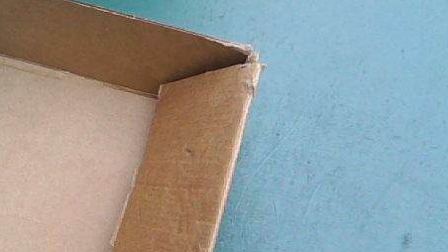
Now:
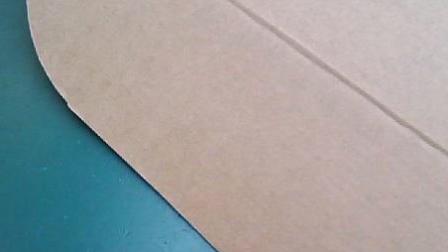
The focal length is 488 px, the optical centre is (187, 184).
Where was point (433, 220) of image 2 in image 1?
out of view
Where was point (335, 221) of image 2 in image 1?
out of view
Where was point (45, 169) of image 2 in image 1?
out of view
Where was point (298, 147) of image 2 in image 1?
out of view
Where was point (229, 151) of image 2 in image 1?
out of view
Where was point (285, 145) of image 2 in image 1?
out of view
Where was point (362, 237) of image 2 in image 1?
out of view
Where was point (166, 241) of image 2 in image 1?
out of view
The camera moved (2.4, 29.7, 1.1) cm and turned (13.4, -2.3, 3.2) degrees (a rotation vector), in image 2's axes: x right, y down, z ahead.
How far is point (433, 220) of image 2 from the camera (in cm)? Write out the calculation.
Match in image 1: out of view, so can't triangulate
Depth ~ 23.1 cm
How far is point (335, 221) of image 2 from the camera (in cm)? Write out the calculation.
Match in image 1: out of view, so can't triangulate
Depth ~ 23.4 cm
